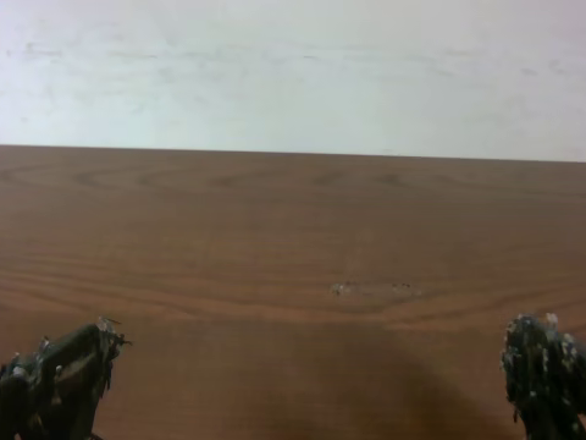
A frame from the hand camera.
From the lens, the small pale scuff at [371, 290] is about 358 mm away.
In the real scene, the small pale scuff at [371, 290] and the spot at [498, 186] are separated by 288 mm, point to point.
In the comparison between the spot at [498, 186] and the spot at [14, 231], the closer to the camera is the spot at [14, 231].
From the lens, the spot at [119, 23] is about 538 mm away.
The real-world distance between the spot at [286, 109] and the spot at [14, 231] is approximately 373 mm.
The estimated distance from the spot at [495, 148] to the spot at [248, 322] is 472 mm.
Of the spot at [495, 148] and the spot at [248, 322], the one nearer the lens is the spot at [248, 322].
Measured from the camera, the spot at [286, 109] is 582 mm away.
